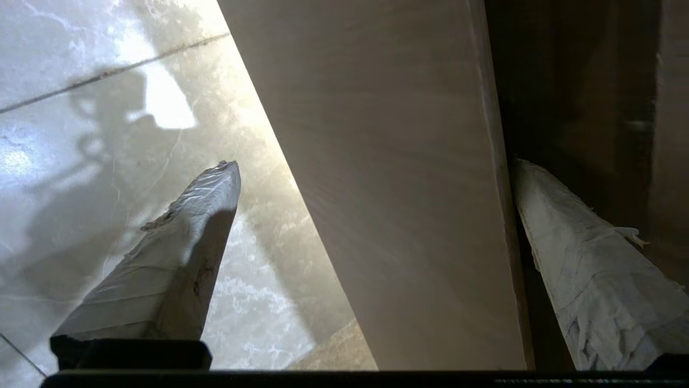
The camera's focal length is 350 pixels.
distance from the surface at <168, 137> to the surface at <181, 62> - 4.2 inches
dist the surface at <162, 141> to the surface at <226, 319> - 12.2 inches
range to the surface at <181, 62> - 19.0 inches
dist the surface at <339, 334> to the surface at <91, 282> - 17.2 inches
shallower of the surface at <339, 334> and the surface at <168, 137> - The surface at <168, 137>
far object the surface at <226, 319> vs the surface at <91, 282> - The surface at <226, 319>
